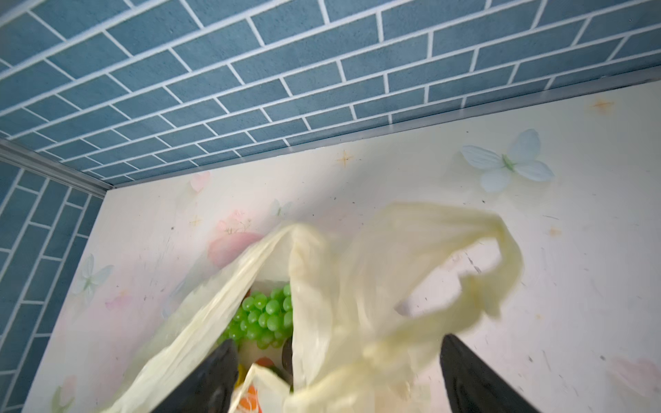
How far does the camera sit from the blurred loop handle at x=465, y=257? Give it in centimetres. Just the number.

31.9

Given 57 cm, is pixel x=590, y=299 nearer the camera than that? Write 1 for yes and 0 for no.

1

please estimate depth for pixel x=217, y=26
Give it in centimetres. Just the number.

29.7

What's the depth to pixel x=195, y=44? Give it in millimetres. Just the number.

316

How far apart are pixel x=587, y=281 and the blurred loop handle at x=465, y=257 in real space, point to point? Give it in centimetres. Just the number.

13.0

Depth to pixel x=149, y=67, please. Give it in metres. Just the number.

0.346

